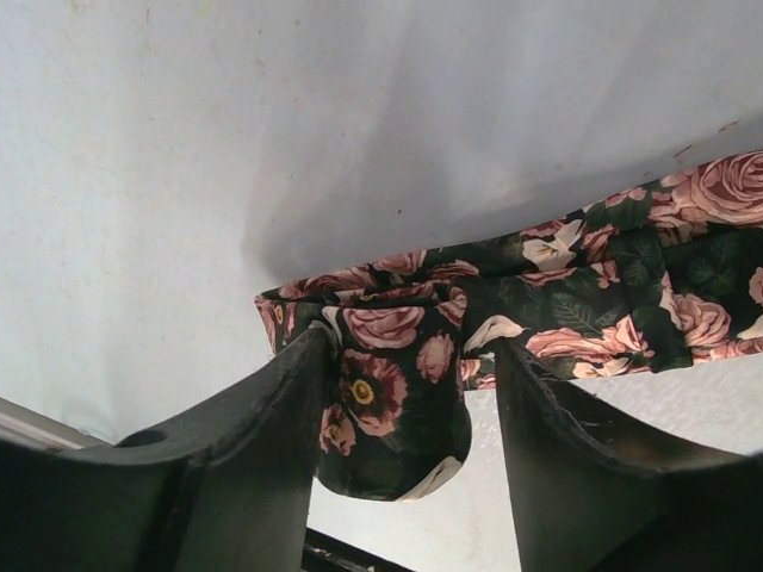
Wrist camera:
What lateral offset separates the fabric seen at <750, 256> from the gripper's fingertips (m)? 0.089 m to the right
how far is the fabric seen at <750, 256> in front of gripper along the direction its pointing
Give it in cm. 0.8 cm
